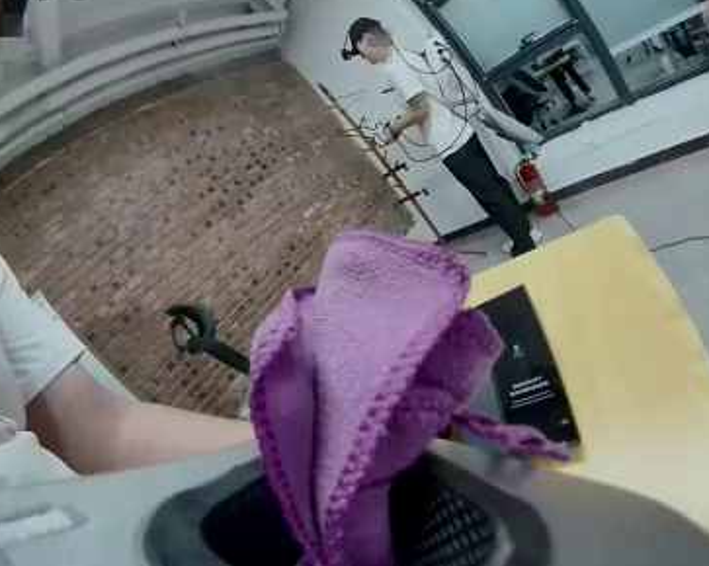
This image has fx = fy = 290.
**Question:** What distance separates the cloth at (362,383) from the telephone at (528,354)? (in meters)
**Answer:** Around 0.302 m.

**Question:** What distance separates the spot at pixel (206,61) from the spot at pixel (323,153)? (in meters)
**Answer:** Around 1.218 m.

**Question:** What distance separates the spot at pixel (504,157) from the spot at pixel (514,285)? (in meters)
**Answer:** Around 2.051 m.

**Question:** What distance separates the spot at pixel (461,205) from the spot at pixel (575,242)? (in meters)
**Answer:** Around 2.191 m.

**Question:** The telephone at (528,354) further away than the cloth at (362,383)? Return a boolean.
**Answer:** true

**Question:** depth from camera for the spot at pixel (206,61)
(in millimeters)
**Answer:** The camera is 1878 mm from the spot at pixel (206,61).

